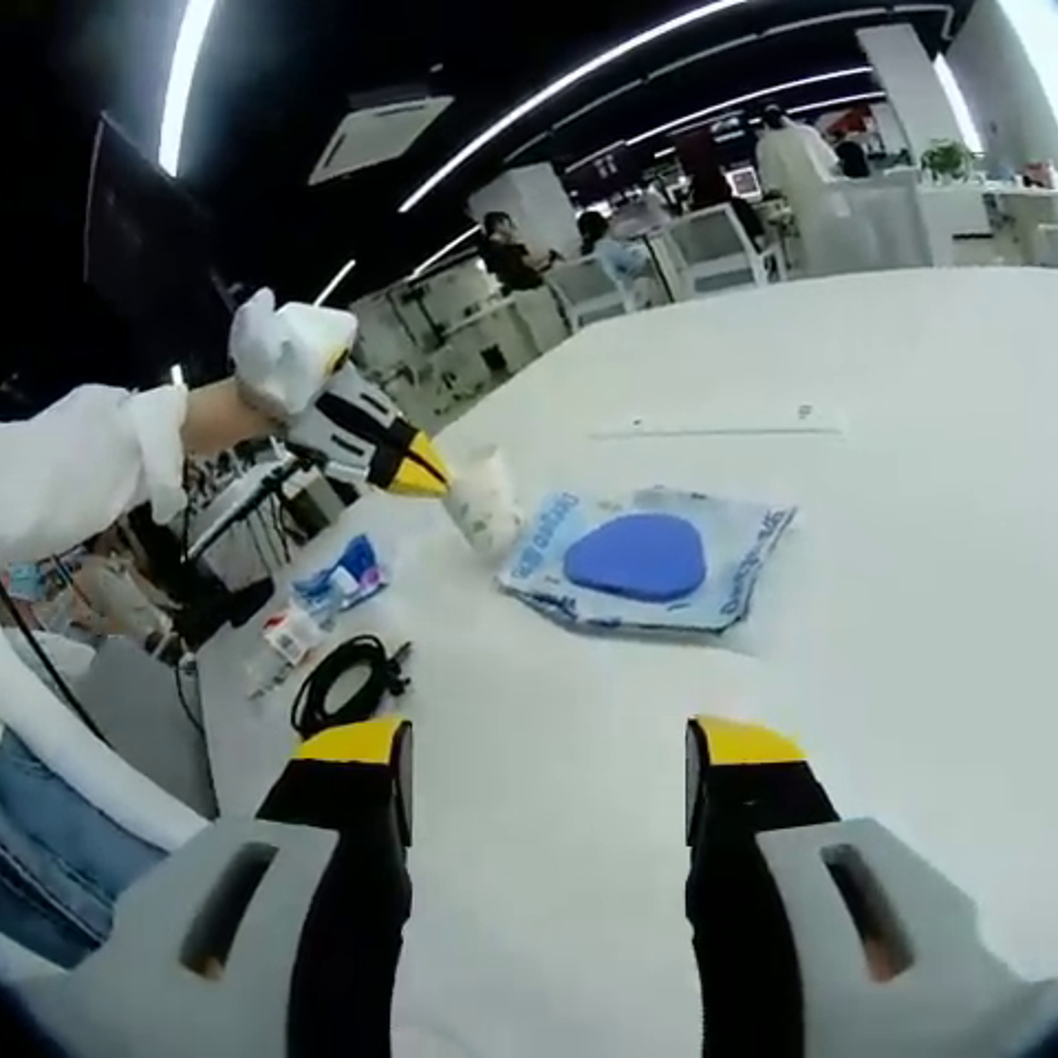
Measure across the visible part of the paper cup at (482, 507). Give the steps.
Physical span ~ 5.3 cm
Edge pixels: (455, 521), (512, 492)
Span in the image = sqrt((512 - 455)**2 + (521 - 492)**2) = 64 px
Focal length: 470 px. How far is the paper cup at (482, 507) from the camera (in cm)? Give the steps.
Distance = focal length * physical span / span in the image = 470 * 5.3 / 64 = 38.9 cm
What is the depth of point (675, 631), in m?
0.256
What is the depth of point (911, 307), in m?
0.445
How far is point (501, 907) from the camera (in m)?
0.163
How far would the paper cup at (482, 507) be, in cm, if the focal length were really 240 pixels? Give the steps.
Distance = focal length * physical span / span in the image = 240 * 5.3 / 64 = 19.9 cm
